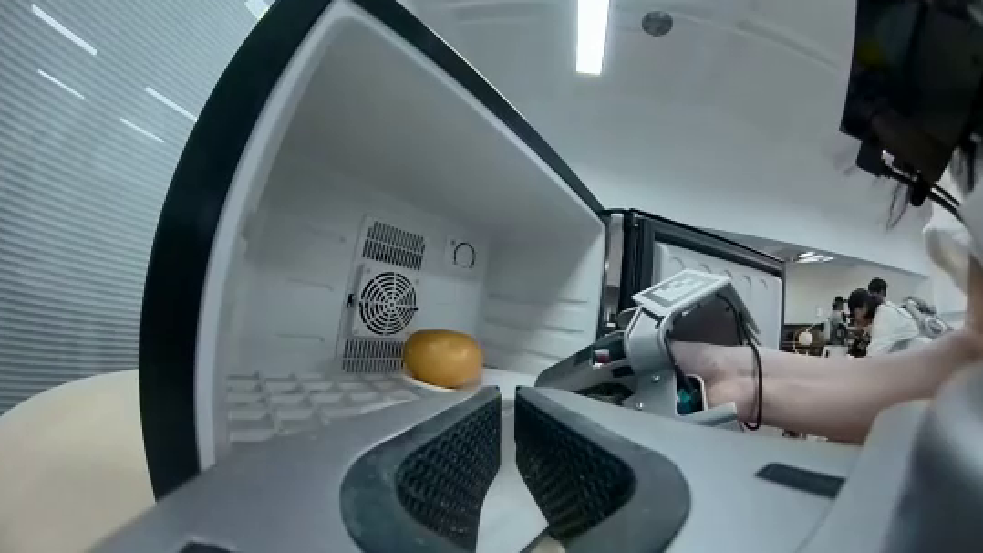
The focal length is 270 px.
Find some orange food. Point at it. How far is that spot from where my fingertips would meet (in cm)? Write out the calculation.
Where the fingertips would meet: at (520, 375), depth ≈ 11.0 cm
Orange food: at (444, 356), depth ≈ 25.8 cm
Ahead = object depth - fingertip depth = 25.8 - 11.0 = 14.8 cm
Right of the fingertips ≈ -6.4 cm
Down from the fingertips ≈ 5.3 cm
Total distance = √(ahead² + right² + down²) = √(14.8² + (-6.4)² + 5.3²) = 17.0 cm
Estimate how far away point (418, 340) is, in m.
0.264
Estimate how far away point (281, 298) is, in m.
0.230
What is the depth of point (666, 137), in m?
2.443
